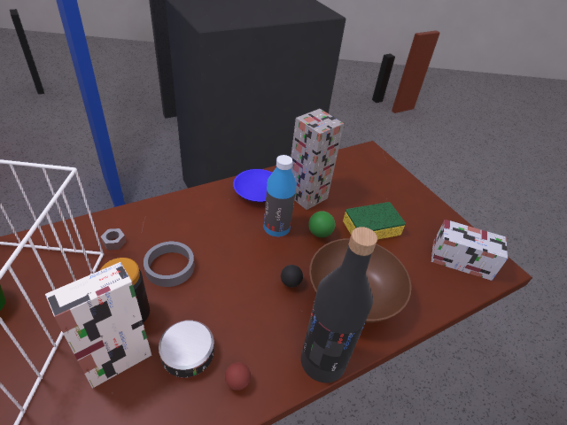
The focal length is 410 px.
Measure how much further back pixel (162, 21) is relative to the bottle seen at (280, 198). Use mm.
1674 mm

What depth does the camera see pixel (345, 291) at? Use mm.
513 mm

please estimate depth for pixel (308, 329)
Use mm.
608 mm

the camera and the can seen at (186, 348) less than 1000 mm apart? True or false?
true

